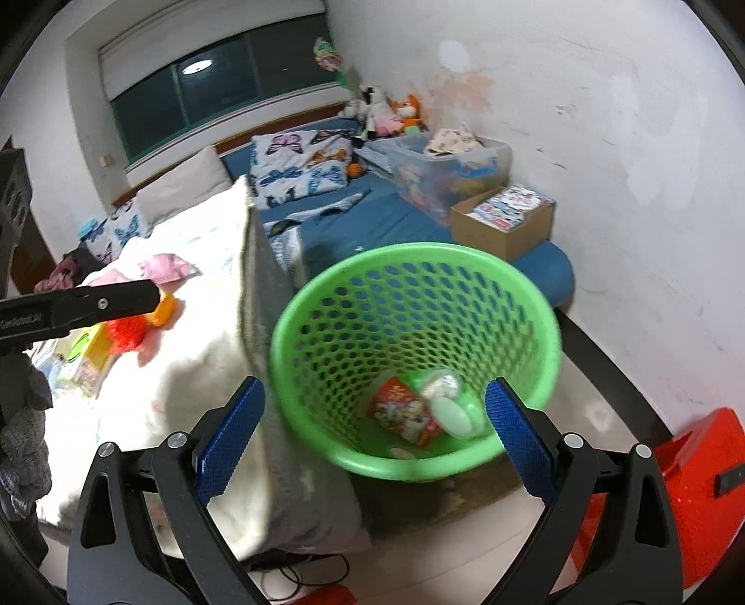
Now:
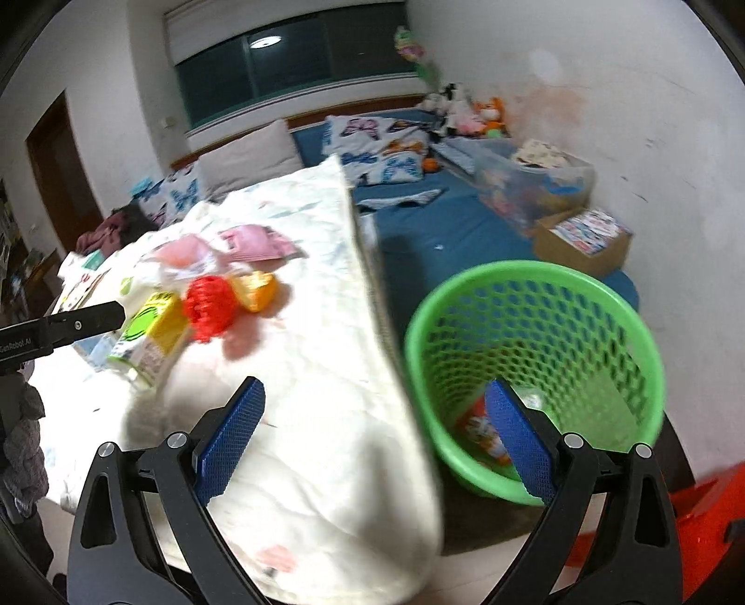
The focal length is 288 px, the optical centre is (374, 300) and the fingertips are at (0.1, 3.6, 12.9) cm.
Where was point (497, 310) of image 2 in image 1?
[380, 296]
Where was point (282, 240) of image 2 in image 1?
[181, 263]
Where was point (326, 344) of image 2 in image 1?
[202, 344]
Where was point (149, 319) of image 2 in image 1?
[84, 343]
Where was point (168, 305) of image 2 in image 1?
[97, 331]
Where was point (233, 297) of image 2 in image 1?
[140, 316]
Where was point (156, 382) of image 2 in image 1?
[94, 394]
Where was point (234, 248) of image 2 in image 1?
[144, 276]
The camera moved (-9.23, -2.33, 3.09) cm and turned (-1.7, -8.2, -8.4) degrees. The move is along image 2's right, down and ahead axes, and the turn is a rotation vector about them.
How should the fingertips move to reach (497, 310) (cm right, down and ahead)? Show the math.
Same point in image 1: (380, 296)
Lens distortion: too large to triangulate
Depth by eye ≈ 34.1 cm
Right of the camera ≈ 15.5 cm
Down from the camera ≈ 1.3 cm
From the fingertips = (right, down, depth) − fingertips = (15.5, 1.3, 34.1) − (0.1, 3.6, 12.9) = (15.4, -2.3, 21.2) cm
Would the fingertips close on that exact spot? no
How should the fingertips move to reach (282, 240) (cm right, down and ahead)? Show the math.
Same point in image 1: (181, 263)
Lens distortion: too large to triangulate
Depth by eye ≈ 31.7 cm
Right of the camera ≈ -10.7 cm
Down from the camera ≈ -6.9 cm
From the fingertips = (right, down, depth) − fingertips = (-10.7, -6.9, 31.7) − (0.1, 3.6, 12.9) = (-10.8, -10.5, 18.8) cm
Would the fingertips close on that exact spot? no
